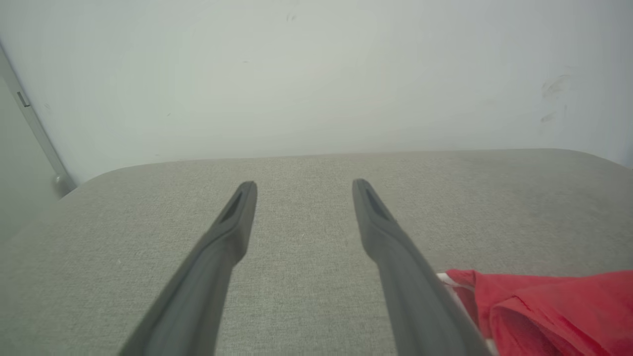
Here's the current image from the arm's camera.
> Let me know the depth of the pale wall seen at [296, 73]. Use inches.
Maybe 23.2 in.
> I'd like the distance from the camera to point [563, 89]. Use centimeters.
It's roughly 66.5 cm from the lens.
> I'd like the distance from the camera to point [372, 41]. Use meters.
It's roughly 0.568 m from the lens.
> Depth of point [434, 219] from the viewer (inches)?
It's about 11.8 in away.
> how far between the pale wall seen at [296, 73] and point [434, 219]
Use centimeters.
About 45.7 cm.
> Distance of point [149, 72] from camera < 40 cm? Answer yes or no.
no
